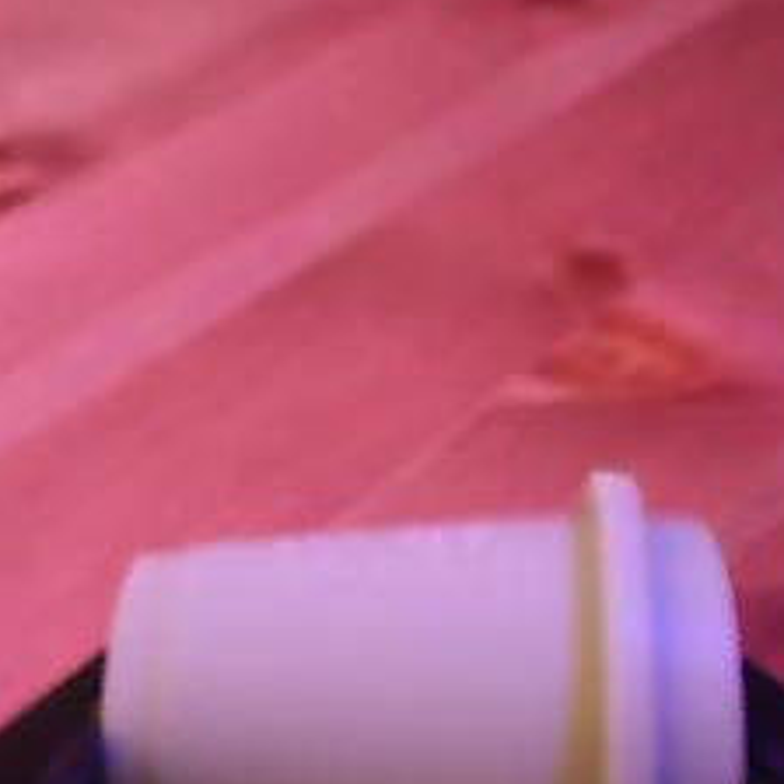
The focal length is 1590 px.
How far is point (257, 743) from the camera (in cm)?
10.6
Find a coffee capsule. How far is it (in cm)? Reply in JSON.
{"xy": [421, 736], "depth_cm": 10.3}
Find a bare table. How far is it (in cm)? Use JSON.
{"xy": [260, 43], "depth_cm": 36.1}
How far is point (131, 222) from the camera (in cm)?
30.7
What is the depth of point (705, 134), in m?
0.372
